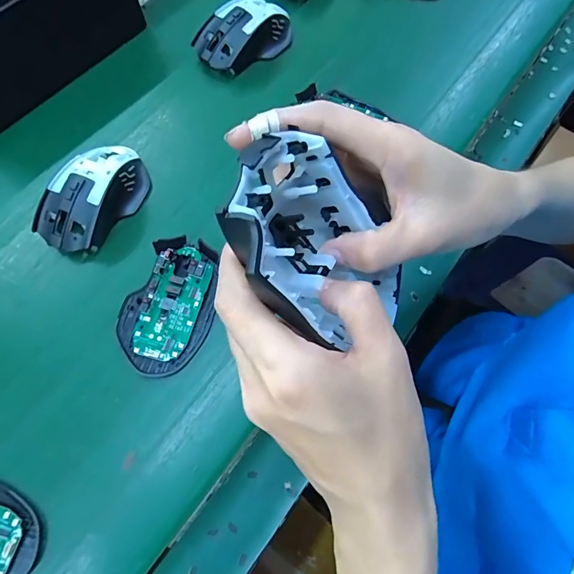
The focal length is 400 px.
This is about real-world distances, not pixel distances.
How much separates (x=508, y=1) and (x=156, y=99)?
418mm

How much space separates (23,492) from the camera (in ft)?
0.955

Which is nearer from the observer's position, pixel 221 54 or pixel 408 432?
pixel 408 432

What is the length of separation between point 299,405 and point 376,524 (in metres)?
0.060

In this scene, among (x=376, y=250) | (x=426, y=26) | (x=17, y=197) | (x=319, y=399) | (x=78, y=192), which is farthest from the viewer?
(x=426, y=26)

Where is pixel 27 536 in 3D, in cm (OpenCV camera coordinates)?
(-18.0, 17.3, 27.9)

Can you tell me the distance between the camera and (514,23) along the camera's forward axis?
1.494 feet

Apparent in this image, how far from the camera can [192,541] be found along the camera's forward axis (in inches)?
11.25

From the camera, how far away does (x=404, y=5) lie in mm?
467

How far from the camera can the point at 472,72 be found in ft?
1.425

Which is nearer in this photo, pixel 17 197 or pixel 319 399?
pixel 319 399

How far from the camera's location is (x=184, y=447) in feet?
0.997

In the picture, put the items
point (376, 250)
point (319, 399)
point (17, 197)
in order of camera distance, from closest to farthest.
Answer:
point (319, 399) → point (376, 250) → point (17, 197)

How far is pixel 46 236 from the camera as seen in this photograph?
352 millimetres

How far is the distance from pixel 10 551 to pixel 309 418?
26.3cm

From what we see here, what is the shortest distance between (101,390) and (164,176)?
0.668ft

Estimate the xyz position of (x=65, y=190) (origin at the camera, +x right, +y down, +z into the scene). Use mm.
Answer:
(-188, -82, 341)

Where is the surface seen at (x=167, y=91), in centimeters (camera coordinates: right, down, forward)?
(-12.5, -20.5, 42.1)

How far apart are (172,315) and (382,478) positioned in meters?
0.223

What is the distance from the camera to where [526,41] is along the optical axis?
44.9cm

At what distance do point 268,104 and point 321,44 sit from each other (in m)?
0.098

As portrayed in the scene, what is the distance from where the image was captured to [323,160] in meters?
0.170
